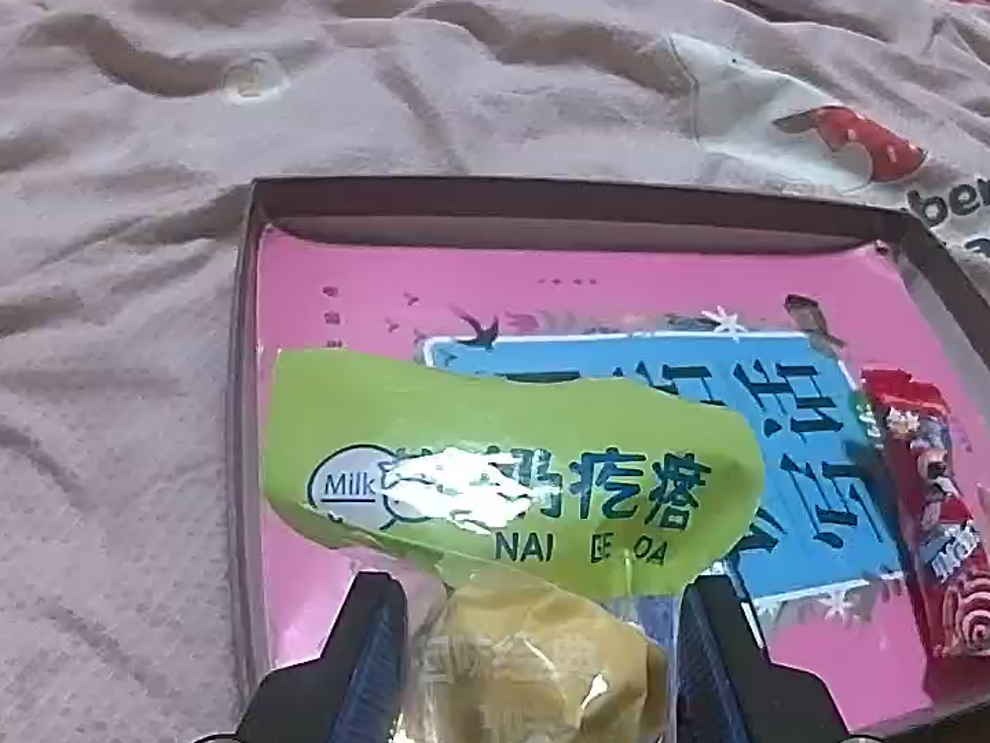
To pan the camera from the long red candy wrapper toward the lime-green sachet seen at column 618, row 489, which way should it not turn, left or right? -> Right
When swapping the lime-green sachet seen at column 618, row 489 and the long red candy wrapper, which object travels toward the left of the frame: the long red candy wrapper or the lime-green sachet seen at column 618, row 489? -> The long red candy wrapper
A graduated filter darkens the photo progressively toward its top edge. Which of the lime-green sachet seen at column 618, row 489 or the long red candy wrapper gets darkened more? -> The lime-green sachet
